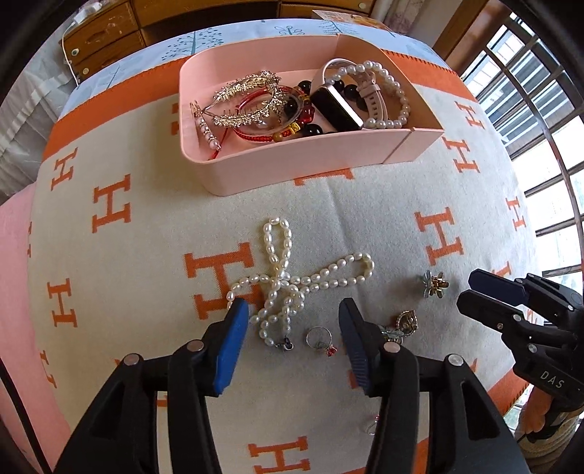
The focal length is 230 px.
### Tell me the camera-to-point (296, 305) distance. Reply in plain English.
The distance from the camera to point (296, 305) is 5.5 inches.

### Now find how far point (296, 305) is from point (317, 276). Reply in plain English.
The real-world distance between point (317, 276) and point (296, 305) is approximately 0.9 inches.

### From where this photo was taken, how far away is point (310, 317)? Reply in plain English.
Looking through the camera, point (310, 317) is about 5.5 inches away.

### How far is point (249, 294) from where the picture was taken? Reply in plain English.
The distance from the camera to point (249, 294) is 5.5 inches.

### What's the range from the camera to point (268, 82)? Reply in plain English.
The range from the camera to point (268, 82) is 5.6 inches.

